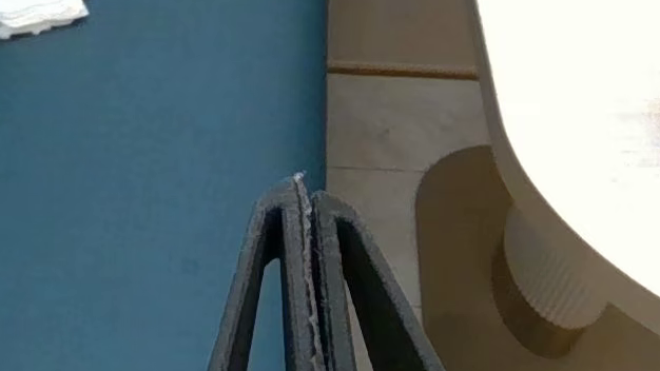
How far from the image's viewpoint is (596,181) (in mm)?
349

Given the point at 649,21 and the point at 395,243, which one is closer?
the point at 649,21

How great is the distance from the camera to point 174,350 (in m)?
0.538

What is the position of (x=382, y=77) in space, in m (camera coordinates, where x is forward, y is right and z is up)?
(1.581, 0.108, 0.238)

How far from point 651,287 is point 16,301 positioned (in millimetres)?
474

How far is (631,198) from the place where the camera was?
1.127 feet

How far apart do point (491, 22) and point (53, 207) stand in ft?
1.391

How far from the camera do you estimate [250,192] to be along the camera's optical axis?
0.664 meters

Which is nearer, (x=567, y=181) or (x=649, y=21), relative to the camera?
(x=567, y=181)

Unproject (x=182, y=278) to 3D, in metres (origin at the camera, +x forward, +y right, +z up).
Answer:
(0.587, -0.129, -0.081)

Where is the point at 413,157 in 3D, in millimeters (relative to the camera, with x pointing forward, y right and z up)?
(1415, 160, 54)

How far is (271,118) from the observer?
73.9 centimetres

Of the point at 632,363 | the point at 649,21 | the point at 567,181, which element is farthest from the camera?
the point at 632,363

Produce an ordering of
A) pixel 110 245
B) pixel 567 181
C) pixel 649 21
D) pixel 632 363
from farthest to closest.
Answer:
pixel 632 363 → pixel 110 245 → pixel 649 21 → pixel 567 181

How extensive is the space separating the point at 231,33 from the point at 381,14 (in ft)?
2.208

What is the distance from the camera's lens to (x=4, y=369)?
51.0cm

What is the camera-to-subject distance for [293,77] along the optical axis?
2.594 ft

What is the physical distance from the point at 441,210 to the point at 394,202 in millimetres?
97

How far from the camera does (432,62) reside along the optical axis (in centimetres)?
153.7

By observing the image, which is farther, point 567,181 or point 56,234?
point 56,234

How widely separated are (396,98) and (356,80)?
4.05 inches

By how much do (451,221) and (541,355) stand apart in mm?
282

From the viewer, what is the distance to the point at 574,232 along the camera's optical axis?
32.4 centimetres
